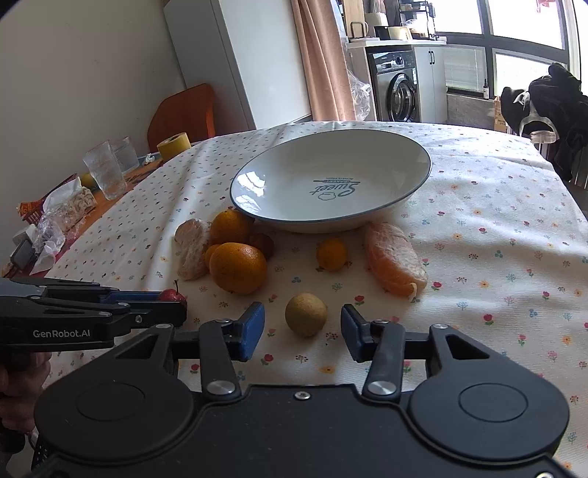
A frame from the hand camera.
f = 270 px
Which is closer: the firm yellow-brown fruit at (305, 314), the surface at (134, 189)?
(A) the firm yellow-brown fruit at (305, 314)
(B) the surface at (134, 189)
(A) the firm yellow-brown fruit at (305, 314)

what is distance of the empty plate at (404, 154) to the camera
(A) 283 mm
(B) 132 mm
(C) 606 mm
(A) 283 mm

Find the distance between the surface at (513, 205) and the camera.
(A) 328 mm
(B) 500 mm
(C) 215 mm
(C) 215 mm

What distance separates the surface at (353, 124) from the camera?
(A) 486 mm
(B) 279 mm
(A) 486 mm

